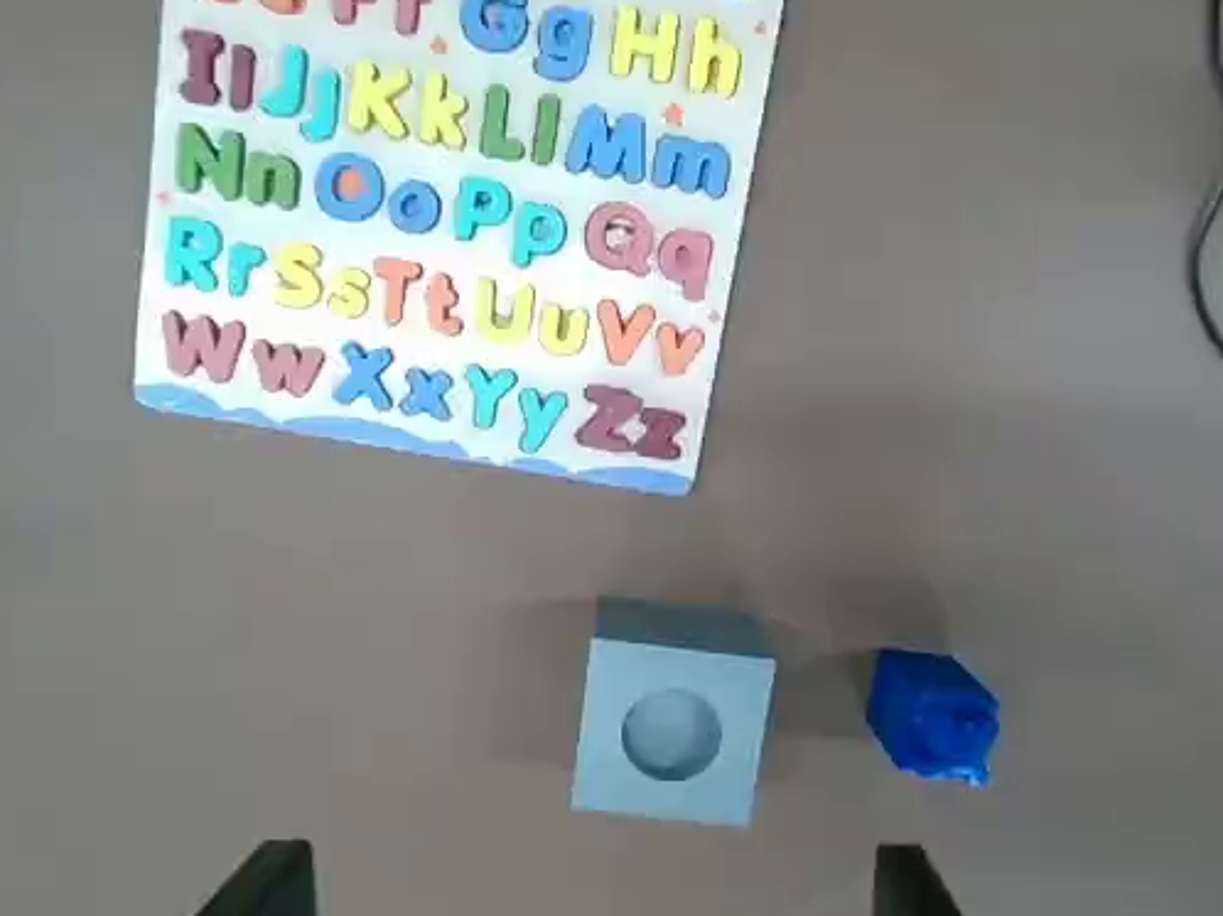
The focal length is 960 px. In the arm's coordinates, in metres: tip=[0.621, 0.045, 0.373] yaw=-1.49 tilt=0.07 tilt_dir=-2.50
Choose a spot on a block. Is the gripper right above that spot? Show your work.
Block: at (681, 681)
Going straight down, the gripper lands at: (620, 513)
Gap right in the picture: about 0.029 m
Gap up in the picture: about -0.071 m
Picture right, in the arm's axes = (cos(yaw), sin(yaw)) = (cos(-1.49), sin(-1.49)) = (0.081, -0.997)
Picture up, in the arm's axes = (-sin(yaw), cos(yaw)) = (0.997, 0.081)
Move = gap right * picture right + gap up * picture up = 0.029 * (0.081, -0.997) + (-0.071) * (0.997, 0.081) = (-0.068, -0.035) m
New position = tip + move = (0.621, 0.045) + (-0.068, -0.035) = (0.553, 0.010) m
Distance to move = sqrt((-0.068)^2 + (-0.035)^2) = 0.076 m
Lined up (within 0.02 m)? 0.076 >= 0.02, so no
